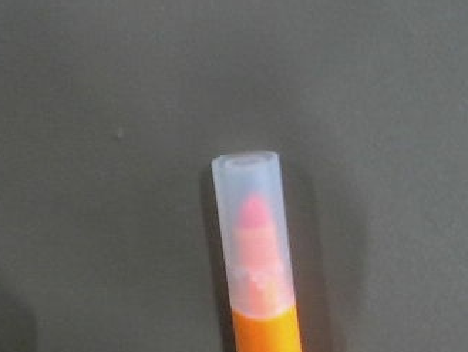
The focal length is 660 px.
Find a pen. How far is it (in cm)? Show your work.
Location: (248, 178)
Edges: (231, 302), (293, 295)
Apparent span = √((293 - 231)² + (302 - 295)²) = 62 px
Physical span ≈ 1.5 cm
Depth = focal length · physical span / apparent span = 660 · 1.5 / 62 = 16.0 cm
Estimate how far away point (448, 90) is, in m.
0.156
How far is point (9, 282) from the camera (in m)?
0.170
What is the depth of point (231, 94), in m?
0.159
